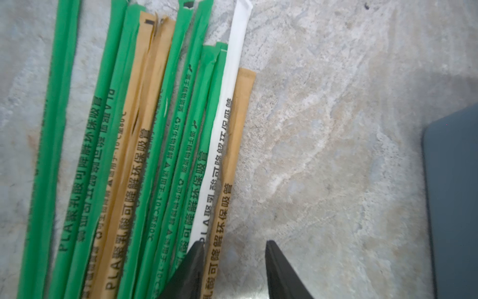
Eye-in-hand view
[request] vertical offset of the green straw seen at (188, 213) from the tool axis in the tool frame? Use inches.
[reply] up: 0.3
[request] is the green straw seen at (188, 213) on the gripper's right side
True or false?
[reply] False.
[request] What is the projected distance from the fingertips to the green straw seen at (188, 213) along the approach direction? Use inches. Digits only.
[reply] 0.6
